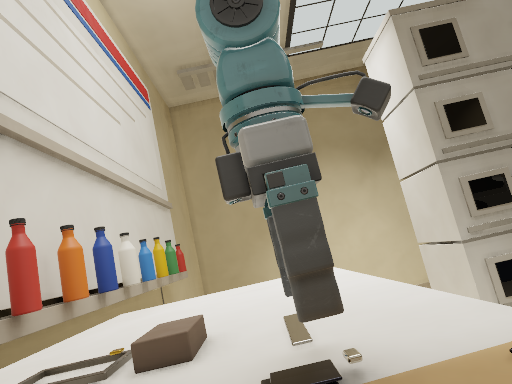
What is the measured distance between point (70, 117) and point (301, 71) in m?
3.408

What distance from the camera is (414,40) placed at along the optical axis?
2705mm

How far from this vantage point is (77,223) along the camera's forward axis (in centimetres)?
129.8

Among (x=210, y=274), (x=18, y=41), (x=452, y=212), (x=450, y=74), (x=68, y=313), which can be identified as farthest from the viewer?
(x=210, y=274)

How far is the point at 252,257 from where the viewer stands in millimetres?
4192

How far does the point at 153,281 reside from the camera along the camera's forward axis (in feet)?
6.083

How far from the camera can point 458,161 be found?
2559 mm

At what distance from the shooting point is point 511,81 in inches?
104.43

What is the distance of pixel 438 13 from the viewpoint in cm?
275.1

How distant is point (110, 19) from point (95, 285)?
7.443 ft

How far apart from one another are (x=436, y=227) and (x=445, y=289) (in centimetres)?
51.9

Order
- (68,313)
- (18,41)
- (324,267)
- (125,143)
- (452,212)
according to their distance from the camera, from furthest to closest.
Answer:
(452,212)
(125,143)
(18,41)
(68,313)
(324,267)

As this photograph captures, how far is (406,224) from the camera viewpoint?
13.874 ft

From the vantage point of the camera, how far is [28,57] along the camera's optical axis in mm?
1204

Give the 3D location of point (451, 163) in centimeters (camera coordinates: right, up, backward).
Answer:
(140.2, 20.4, -255.8)

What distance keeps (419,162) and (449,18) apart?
3.647ft

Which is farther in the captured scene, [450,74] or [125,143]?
[450,74]

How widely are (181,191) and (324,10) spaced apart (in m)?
2.381

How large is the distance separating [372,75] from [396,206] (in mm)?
1677

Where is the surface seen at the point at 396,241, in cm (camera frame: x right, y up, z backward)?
(165.3, -58.3, -419.8)

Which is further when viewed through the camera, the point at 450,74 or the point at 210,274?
the point at 210,274

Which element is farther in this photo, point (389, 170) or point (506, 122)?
point (389, 170)

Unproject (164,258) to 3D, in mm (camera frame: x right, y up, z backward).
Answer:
(-498, -362, -1942)
